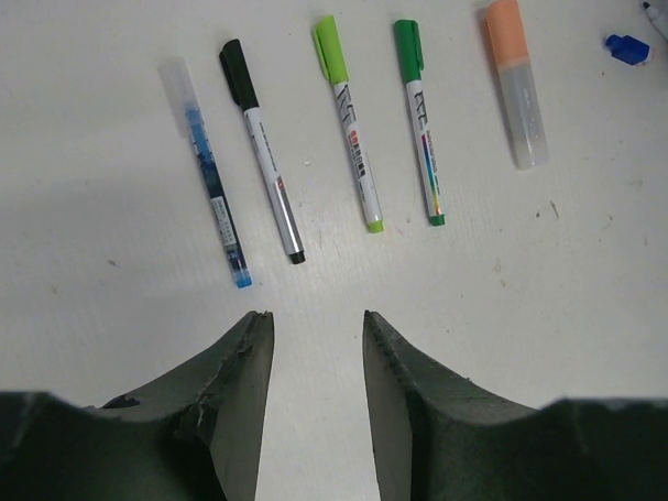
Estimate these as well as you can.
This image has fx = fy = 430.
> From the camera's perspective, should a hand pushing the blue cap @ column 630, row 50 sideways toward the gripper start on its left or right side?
right
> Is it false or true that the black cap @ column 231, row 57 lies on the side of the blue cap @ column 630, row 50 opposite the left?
false
